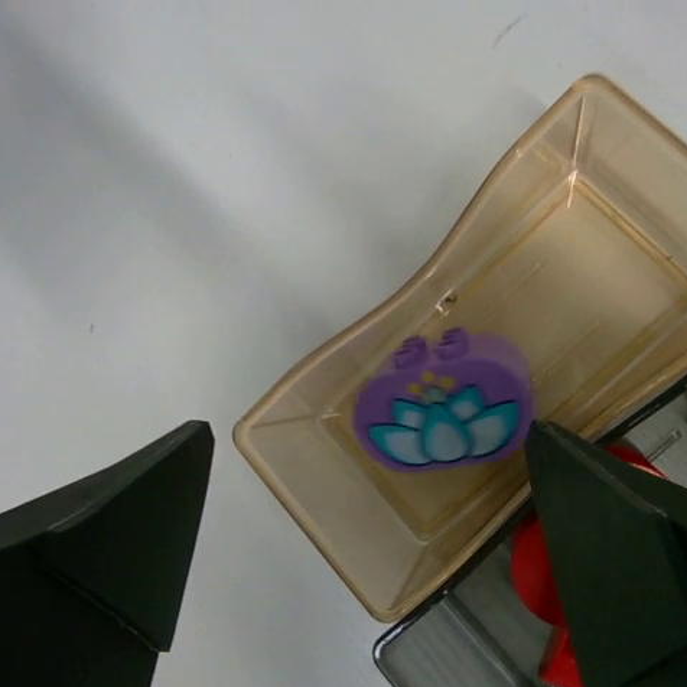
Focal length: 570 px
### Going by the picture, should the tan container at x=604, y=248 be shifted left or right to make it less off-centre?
left

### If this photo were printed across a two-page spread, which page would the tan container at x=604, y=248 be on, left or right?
right

